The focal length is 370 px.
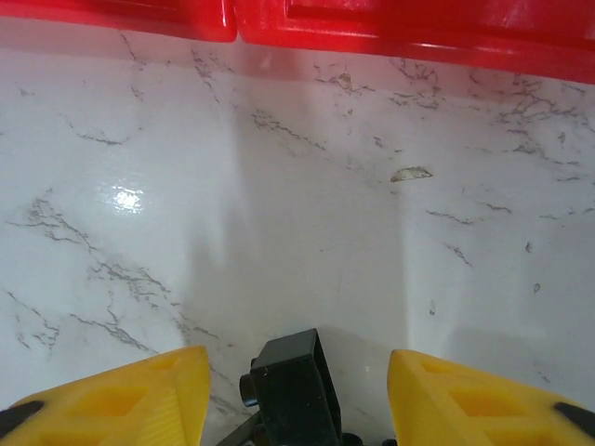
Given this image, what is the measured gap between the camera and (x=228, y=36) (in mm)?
113

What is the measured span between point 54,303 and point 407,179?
0.145 meters

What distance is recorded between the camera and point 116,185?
0.468 feet

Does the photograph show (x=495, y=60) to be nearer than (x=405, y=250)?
Yes

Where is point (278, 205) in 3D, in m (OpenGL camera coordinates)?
(-0.007, 0.008, -0.137)

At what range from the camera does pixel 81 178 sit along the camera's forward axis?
14.4 cm

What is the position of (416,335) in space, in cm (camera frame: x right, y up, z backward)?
(4.3, -4.0, -13.1)

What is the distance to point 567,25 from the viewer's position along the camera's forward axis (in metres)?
0.096

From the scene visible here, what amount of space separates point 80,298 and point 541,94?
0.189 m

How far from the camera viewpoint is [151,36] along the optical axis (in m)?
0.143

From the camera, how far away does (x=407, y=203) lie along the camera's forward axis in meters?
0.133

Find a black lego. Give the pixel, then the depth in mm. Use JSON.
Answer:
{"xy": [293, 381], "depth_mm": 103}

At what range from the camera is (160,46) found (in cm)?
14.3

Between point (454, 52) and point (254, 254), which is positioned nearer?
point (454, 52)

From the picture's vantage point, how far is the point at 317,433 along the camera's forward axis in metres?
0.102

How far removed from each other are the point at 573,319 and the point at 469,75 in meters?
0.094

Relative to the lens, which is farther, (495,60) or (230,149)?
(230,149)

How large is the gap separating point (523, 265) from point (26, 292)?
0.190 m
